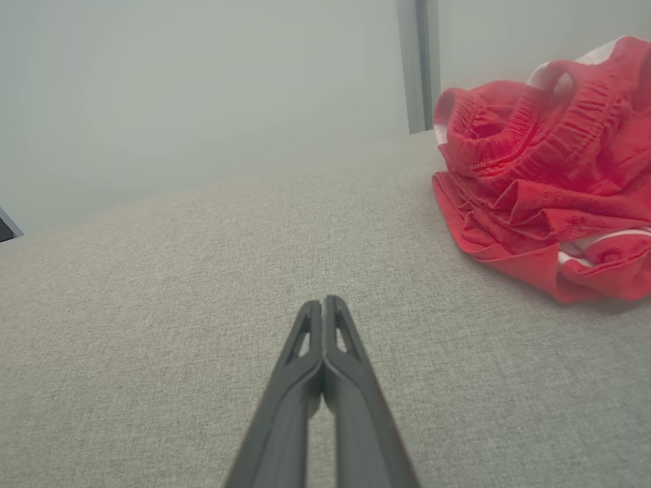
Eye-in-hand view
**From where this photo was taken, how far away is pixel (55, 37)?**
56.1cm.

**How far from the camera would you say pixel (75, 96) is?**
61.9cm.

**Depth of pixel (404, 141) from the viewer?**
39.7cm.

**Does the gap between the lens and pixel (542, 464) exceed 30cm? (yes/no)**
No.

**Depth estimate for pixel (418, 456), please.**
14.7cm.

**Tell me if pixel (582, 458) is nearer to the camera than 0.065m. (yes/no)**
No.

